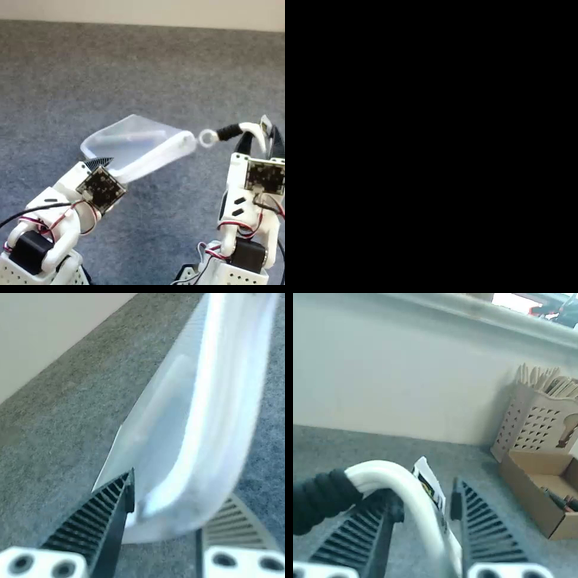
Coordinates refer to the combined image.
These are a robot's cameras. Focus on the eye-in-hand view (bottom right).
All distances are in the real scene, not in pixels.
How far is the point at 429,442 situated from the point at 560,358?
0.321 m

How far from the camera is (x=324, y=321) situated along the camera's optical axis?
0.419 meters

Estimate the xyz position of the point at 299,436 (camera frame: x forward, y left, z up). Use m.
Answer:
(0.458, 0.235, -0.002)

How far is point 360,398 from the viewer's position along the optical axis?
1.617 ft

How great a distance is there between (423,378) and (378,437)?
0.476 feet

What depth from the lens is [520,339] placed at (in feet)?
1.698

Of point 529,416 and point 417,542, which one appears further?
point 529,416

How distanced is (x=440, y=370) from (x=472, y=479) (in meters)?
0.211

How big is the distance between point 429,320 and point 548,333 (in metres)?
0.224

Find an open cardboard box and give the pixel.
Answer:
(554,494)

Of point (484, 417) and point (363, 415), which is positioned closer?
point (363, 415)

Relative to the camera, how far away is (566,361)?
568mm

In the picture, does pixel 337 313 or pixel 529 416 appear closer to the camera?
pixel 337 313

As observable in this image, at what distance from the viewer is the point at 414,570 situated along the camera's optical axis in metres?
0.288

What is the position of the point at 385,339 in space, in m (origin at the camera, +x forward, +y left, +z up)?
(0.455, 0.085, 0.164)

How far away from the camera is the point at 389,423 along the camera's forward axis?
20.91 inches

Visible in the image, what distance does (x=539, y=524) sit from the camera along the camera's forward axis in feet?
1.363

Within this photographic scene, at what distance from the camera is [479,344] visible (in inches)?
19.77
